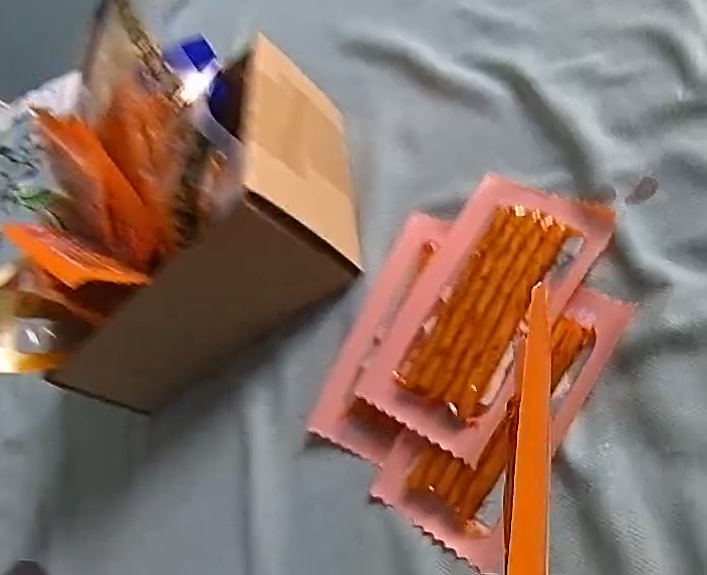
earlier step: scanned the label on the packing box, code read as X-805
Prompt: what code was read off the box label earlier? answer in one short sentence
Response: the code read from the label was X-805.

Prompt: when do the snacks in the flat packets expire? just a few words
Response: can't tell from the photo

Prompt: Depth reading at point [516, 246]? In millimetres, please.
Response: 240

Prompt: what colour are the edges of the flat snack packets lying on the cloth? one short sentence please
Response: the edges of the packets are pink.

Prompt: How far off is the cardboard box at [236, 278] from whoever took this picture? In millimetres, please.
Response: 280

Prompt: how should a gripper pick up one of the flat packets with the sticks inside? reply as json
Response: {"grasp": "pinch the sealed edge of the top packet", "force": "gentle", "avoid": "squeezing the sticks, which might break"}

